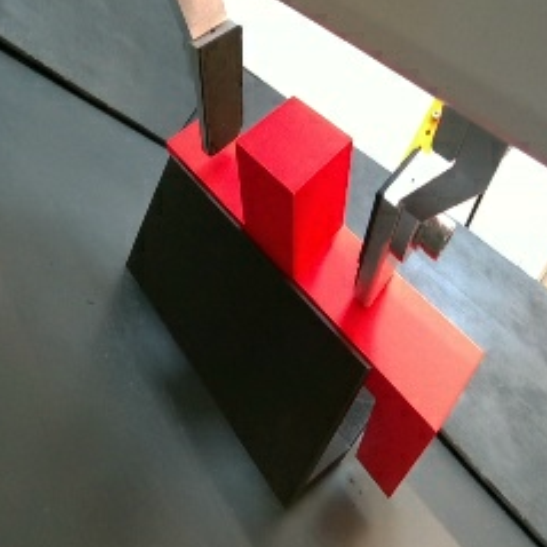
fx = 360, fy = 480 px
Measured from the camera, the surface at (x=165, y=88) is 50 cm away.
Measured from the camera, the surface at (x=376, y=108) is 56 cm away.
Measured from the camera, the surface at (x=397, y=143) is 54 cm away.
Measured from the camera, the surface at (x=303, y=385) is 13 cm away.
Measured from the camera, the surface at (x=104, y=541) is 8 cm away.
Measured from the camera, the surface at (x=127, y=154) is 34 cm away.
